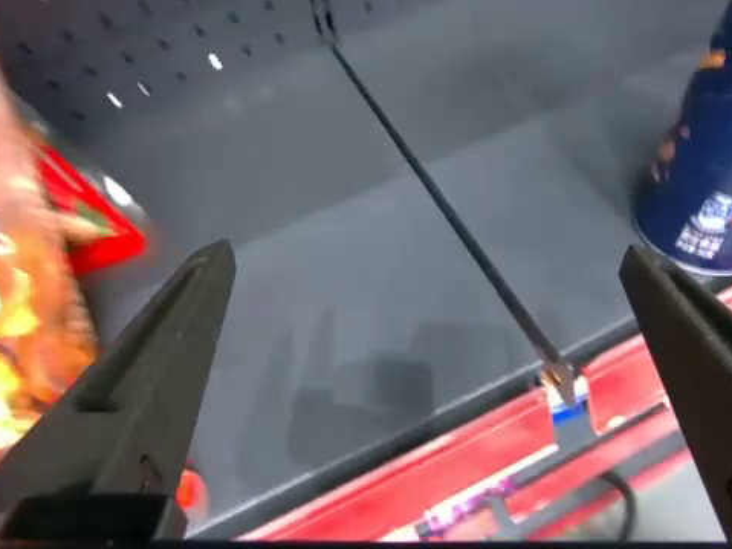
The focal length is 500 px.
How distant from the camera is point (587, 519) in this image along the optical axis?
938mm

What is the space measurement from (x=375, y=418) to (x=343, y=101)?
224 millimetres

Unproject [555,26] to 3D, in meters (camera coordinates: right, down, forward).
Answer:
(0.136, -0.178, 0.358)

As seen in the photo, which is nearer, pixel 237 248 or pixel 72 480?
pixel 72 480

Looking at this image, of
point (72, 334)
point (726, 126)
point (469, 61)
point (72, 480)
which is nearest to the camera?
point (72, 480)

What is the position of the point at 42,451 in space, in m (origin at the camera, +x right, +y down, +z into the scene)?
(-0.044, 0.024, 0.071)

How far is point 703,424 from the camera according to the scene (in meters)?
0.090

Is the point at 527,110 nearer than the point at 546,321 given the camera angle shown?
No

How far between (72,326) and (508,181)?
23.1 centimetres

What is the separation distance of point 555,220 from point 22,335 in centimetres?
24.9

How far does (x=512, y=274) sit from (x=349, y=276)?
8.5 cm

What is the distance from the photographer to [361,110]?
342 mm

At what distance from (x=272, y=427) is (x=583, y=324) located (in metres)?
0.150

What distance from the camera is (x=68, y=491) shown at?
65 millimetres

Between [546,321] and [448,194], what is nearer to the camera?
[546,321]

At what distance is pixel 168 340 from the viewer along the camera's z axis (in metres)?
0.092

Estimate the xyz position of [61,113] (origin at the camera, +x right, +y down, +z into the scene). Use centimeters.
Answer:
(-20.9, -11.1, 36.0)

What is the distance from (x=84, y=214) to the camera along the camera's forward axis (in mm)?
290

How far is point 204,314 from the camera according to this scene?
0.107 m

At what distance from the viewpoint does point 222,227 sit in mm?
305

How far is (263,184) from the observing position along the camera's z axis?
31.9cm

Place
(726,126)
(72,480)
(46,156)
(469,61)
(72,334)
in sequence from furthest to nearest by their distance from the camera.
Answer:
(469,61), (46,156), (72,334), (726,126), (72,480)

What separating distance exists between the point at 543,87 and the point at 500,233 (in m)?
0.122
